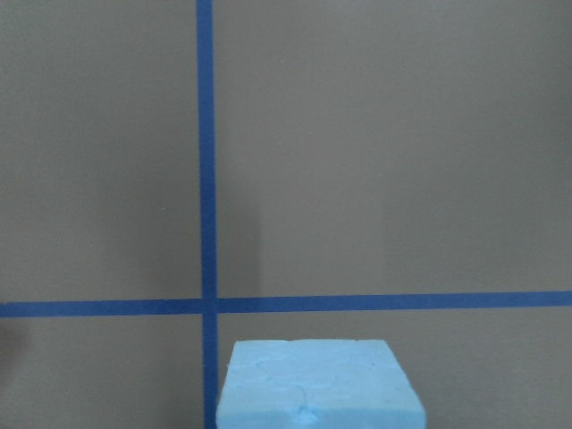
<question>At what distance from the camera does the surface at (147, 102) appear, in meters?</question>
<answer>Roughly 0.273 meters.</answer>
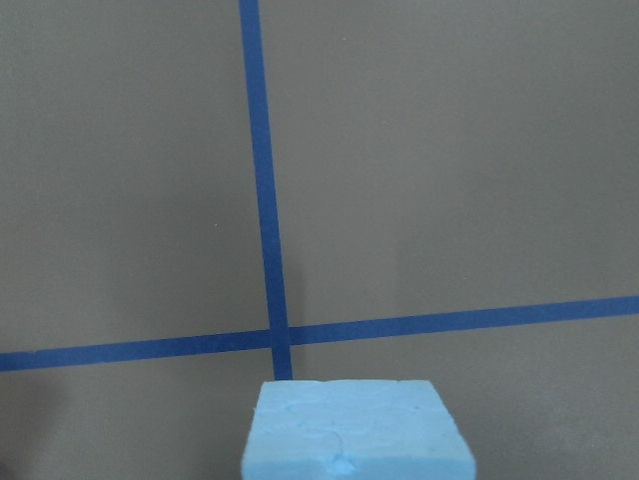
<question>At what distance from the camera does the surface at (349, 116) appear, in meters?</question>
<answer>Roughly 0.247 meters.</answer>
